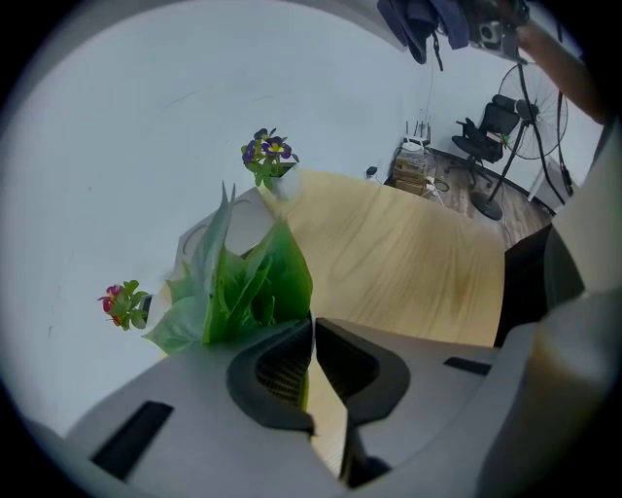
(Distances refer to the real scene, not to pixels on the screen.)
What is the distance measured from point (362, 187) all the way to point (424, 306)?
10.61 inches

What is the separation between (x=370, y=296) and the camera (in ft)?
0.621

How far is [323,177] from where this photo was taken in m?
0.368

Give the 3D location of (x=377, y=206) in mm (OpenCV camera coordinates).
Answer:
(131, -85, 271)

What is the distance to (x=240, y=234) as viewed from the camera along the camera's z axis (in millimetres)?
255

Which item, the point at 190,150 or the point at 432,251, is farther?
the point at 190,150

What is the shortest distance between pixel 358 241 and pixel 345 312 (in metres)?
0.117

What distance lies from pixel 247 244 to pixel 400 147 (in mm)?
1790

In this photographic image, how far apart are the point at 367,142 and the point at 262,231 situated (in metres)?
0.934

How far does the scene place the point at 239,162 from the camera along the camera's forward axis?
1.125ft

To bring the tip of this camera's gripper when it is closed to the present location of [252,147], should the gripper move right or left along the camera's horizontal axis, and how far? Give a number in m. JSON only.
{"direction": "left", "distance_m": 0.126}

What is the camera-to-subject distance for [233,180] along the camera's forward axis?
35.5 cm

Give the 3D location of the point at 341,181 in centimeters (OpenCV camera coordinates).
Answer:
(7.4, -16.9, 34.0)

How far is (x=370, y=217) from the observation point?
26.0 centimetres

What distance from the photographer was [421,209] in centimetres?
24.6

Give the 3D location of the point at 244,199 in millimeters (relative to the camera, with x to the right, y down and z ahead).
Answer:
(-159, -116, 318)

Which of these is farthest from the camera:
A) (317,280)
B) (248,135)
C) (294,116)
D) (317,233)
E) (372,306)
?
(294,116)

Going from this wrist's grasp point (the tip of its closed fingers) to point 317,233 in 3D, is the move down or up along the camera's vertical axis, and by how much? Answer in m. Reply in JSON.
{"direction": "up", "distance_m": 0.081}

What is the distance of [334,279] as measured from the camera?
21.3 cm

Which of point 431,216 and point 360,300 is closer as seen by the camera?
point 360,300

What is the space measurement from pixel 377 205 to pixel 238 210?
0.973 ft

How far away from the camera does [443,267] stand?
0.181m

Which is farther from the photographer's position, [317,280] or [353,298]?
[317,280]

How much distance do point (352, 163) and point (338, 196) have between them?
0.607m

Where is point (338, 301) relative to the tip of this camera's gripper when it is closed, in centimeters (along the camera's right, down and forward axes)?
(2.9, 1.9, 8.5)

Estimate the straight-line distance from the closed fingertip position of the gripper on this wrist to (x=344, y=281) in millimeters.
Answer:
107

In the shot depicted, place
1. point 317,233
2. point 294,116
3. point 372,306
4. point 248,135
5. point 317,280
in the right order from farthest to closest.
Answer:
point 294,116, point 248,135, point 317,233, point 317,280, point 372,306
